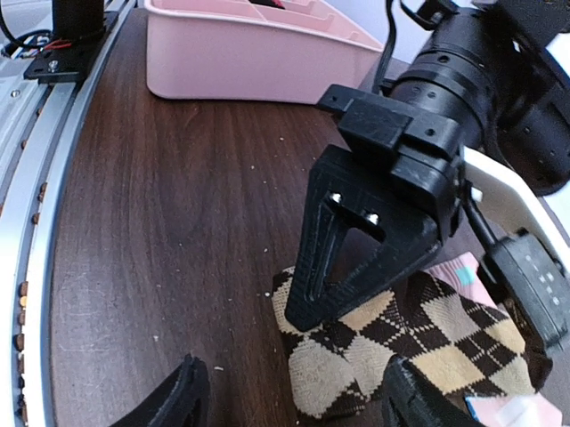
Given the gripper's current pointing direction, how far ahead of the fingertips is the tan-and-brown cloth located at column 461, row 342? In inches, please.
2.2 inches.
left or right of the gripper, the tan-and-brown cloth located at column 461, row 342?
Right.
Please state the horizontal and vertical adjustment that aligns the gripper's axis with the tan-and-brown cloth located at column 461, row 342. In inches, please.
4.5 inches right, then 2.4 inches down.
